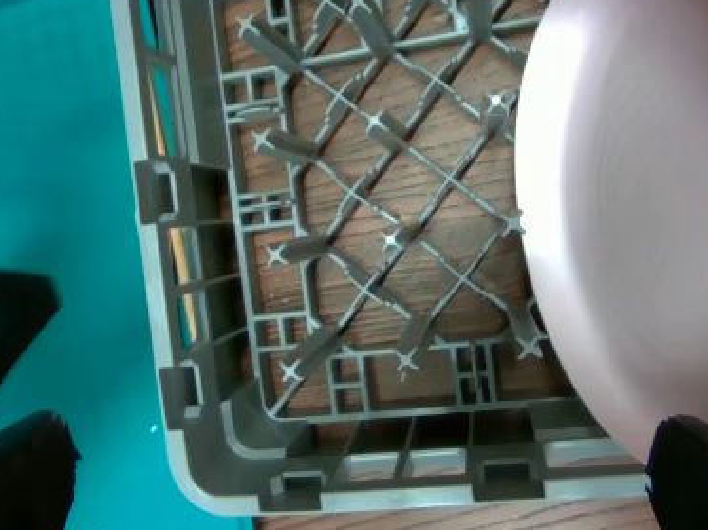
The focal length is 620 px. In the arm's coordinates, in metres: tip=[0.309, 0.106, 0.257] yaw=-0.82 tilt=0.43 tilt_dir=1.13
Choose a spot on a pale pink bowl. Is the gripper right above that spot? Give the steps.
Pale pink bowl: pixel (697, 206)
Going straight down, the gripper lands at: (439, 271)
Error right in the image ~ 0.096 m
Error up in the image ~ 0.038 m
Image right, in the arm's axes = (cos(yaw), sin(yaw)) = (cos(-0.82), sin(-0.82)) = (0.682, -0.731)
Image up, in the arm's axes = (-sin(yaw), cos(yaw)) = (0.731, 0.682)
Move = error right * image right + error up * image up = 0.096 * (0.682, -0.731) + 0.038 * (0.731, 0.682) = (0.093, -0.044) m
Target = tip + move = (0.309, 0.106) + (0.093, -0.044) = (0.402, 0.062) m
Length of the move = sqrt(0.093**2 + (-0.044)**2) = 0.103 m
Lined up (within 0.02 m)? 0.103 >= 0.02, so no
